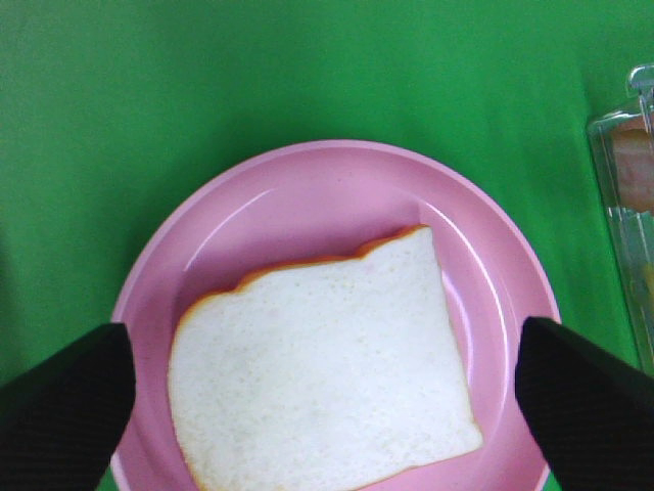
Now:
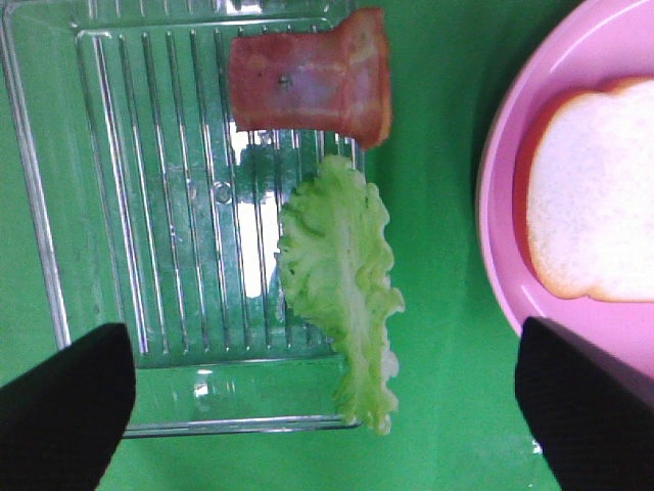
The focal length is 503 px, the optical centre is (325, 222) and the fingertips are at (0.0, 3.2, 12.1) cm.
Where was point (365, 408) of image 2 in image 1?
out of view
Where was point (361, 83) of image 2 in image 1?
out of view
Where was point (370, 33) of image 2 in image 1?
out of view
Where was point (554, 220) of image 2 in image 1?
[209, 434]
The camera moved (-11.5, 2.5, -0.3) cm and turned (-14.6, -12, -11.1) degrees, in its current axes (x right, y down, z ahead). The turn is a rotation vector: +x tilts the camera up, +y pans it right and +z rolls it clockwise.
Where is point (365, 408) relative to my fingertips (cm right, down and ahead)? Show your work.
In image 1: out of view, so can't triangulate
Estimated depth ≈ 20.3 cm
Right of the camera = (x − centre x) × depth ÷ focal length = (365 − 325) × 20.3 ÷ 503 = 1.6 cm
Down from the camera = (y − centre y) × depth ÷ focal length = (408 − 222) × 20.3 ÷ 503 = 7.5 cm
Offset = (right, down, depth) − fingertips = (1.6, 7.5, 20.3) − (0.0, 3.2, 12.1) = (1.6, 4.3, 8.2) cm
Would closing now pinch that exact spot? no
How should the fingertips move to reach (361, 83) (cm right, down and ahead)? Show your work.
In image 1: out of view, so can't triangulate
Estimated depth ≈ 17.3 cm
Right of the camera = (x − centre x) × depth ÷ focal length = (361 − 325) × 17.3 ÷ 503 = 1.2 cm
Down from the camera = (y − centre y) × depth ÷ focal length = (83 − 222) × 17.3 ÷ 503 = -4.8 cm
Offset = (right, down, depth) − fingertips = (1.2, -4.8, 17.3) − (0.0, 3.2, 12.1) = (1.2, -8.0, 5.2) cm
Would closing now pinch that exact spot? no
